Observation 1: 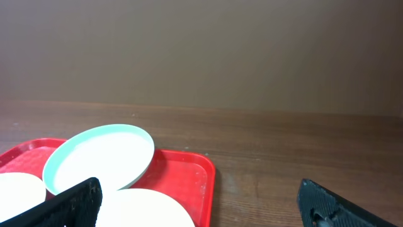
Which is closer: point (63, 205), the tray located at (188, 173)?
Point (63, 205)

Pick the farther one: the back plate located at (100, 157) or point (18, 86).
Point (18, 86)

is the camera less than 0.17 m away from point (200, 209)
No

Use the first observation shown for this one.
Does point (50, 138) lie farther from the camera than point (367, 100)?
No

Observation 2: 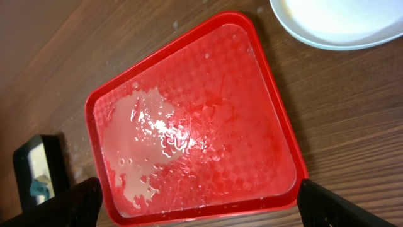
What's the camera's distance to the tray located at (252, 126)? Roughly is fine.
About 0.30 m

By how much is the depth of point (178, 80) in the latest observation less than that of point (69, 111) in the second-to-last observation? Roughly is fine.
0.25 m

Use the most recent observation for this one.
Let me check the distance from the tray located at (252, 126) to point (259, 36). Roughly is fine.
About 0.13 m

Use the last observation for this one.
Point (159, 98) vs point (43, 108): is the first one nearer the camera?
Yes

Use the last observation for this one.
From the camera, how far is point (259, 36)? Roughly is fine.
About 0.30 m

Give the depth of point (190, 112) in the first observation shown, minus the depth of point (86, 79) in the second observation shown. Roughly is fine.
0.12 m

